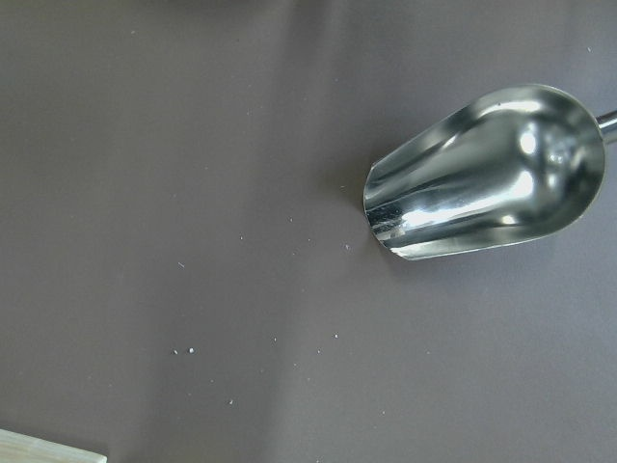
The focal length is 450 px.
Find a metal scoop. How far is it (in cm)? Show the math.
Position in the image: (502, 174)
Opposite edges: (476, 99), (510, 244)
Size in the image = √((510 - 476)² + (244 - 99)²) = 149 px
Actual size ≈ 9.6 cm
Distance from the camera = focal length × actual size / size in the image = 450 × 9.6 / 149 = 29.0 cm
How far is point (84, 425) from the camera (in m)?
0.314
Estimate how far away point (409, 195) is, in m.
0.304
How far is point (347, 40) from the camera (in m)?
0.324
